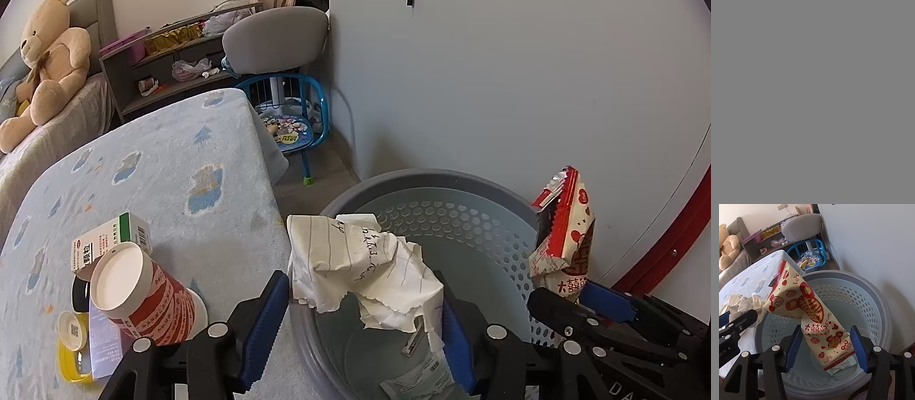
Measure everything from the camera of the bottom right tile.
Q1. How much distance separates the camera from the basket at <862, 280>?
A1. ~8 inches.

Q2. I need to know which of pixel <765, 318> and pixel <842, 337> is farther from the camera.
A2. Pixel <765, 318>.

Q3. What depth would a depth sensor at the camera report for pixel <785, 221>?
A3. ~49 inches.

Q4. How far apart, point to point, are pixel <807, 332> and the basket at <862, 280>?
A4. ~6 inches.

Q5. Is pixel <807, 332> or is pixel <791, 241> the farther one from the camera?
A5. Pixel <791, 241>.

